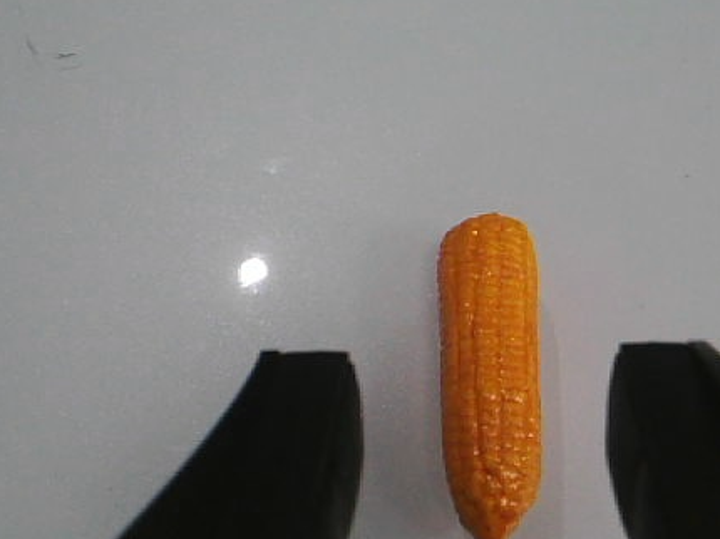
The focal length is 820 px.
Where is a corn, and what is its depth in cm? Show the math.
Location: (486, 270)
Endpoints: (443, 382), (538, 380)
Size in the image = √((538 - 443)² + (382 - 380)²) = 95 px
Actual size ≈ 3.7 cm
Distance = focal length · actual size / size in the image = 820 · 3.7 / 95 = 31.9 cm
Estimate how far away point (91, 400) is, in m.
0.349
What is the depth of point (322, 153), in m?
0.433
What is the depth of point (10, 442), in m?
0.337
